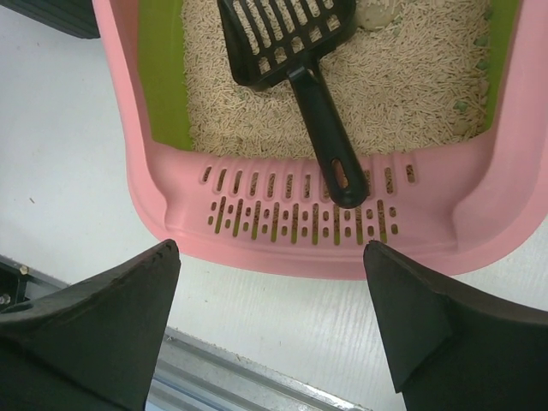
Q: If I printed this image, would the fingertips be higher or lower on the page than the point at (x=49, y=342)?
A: higher
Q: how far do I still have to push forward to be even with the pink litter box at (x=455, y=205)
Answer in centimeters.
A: 2.6 cm
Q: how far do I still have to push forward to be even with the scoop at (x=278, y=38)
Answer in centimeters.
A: 20.8 cm
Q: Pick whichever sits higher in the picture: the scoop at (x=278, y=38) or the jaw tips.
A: the scoop at (x=278, y=38)
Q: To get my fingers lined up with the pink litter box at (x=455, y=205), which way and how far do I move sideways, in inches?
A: right: 3.7 in
